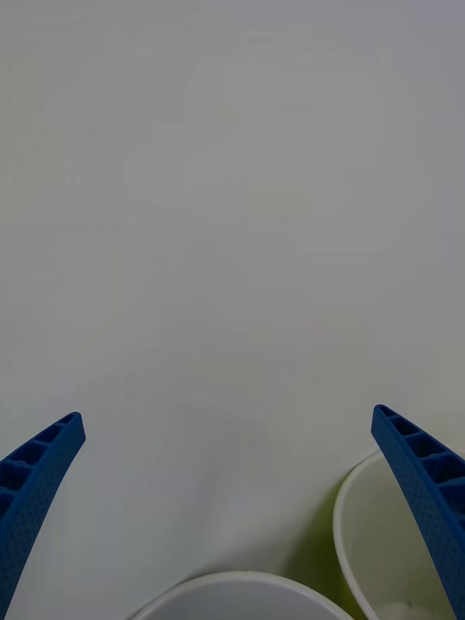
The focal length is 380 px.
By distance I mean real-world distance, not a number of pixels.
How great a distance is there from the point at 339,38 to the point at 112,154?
16.1 cm

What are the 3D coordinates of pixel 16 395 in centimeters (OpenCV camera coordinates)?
(-9.8, 3.8, 17.3)

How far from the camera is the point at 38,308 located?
17.6cm

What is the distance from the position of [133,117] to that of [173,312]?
99 mm

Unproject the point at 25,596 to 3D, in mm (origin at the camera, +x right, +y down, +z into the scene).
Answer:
(-110, 153, 203)

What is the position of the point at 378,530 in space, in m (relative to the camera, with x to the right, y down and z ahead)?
(0.151, 0.224, 0.387)

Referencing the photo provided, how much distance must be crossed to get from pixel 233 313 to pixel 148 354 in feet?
0.19

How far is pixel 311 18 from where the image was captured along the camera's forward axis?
216 millimetres

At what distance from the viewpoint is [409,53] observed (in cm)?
26.2

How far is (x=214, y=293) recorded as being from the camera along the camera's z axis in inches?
8.73

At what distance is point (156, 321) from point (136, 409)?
1.96 inches

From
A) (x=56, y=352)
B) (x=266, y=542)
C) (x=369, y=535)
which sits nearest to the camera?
(x=56, y=352)

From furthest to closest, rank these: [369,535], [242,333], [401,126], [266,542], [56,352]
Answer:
[369,535]
[266,542]
[401,126]
[242,333]
[56,352]

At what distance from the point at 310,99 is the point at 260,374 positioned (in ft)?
0.57

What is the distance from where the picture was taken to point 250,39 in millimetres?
199

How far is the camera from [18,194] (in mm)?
162

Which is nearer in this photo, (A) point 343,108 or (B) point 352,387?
(A) point 343,108

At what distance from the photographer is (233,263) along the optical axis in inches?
8.83

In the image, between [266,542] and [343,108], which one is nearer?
[343,108]

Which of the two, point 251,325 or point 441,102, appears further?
point 441,102

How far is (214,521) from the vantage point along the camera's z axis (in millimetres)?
272

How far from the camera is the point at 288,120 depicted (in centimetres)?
22.3

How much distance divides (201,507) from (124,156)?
225 mm
